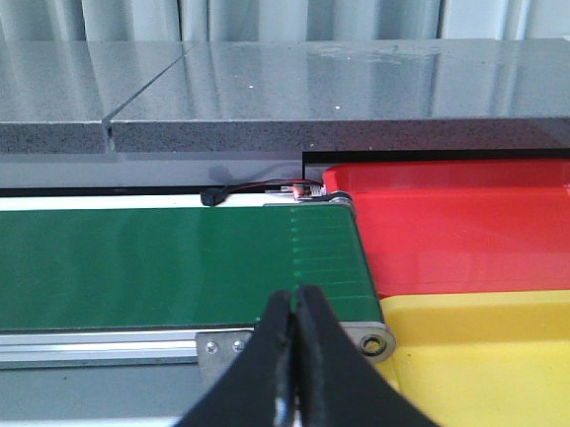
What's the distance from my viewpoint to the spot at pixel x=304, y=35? 1128 millimeters
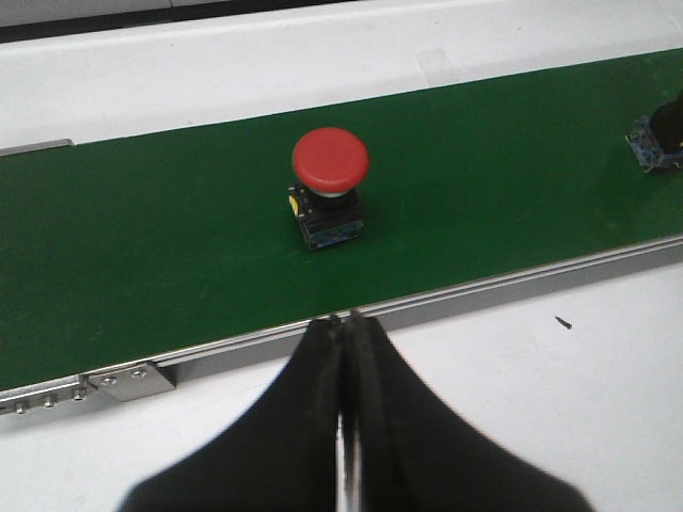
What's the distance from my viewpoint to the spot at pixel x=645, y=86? 393 millimeters
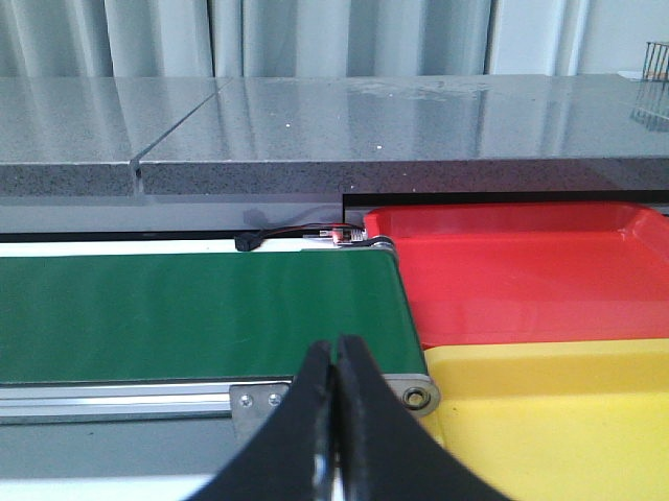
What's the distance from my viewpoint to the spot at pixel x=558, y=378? 357 millimeters
